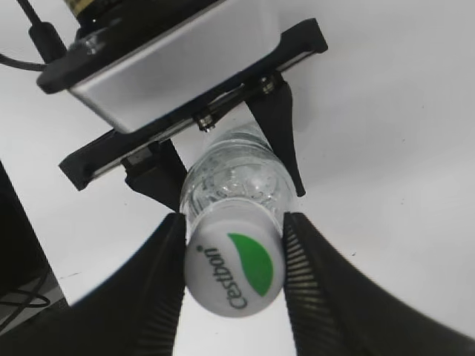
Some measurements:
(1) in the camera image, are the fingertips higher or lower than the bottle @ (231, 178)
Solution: lower
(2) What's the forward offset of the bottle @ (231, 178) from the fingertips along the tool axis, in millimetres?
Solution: 42 mm
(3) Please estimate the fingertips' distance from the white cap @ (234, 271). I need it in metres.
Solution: 0.018 m
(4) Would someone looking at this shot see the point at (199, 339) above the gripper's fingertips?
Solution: no
